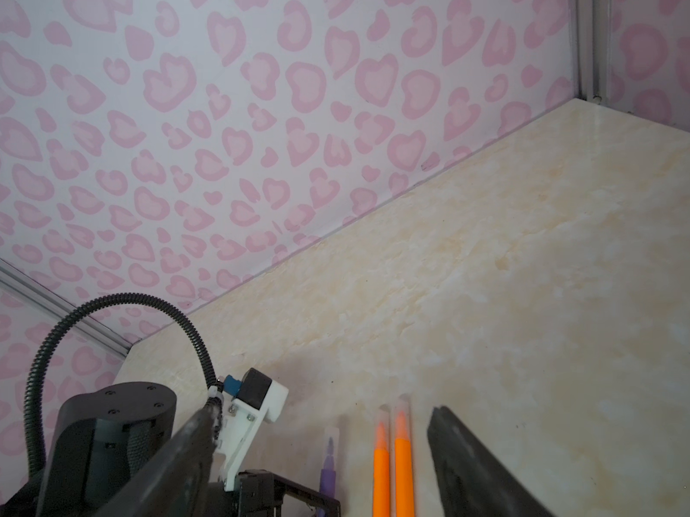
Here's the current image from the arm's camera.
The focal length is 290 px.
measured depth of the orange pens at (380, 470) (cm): 27.8
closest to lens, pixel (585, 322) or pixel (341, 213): pixel (585, 322)
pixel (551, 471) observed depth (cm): 23.7
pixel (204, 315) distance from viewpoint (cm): 66.2
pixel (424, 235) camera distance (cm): 47.4
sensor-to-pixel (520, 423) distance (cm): 26.4
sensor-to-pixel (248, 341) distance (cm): 51.7
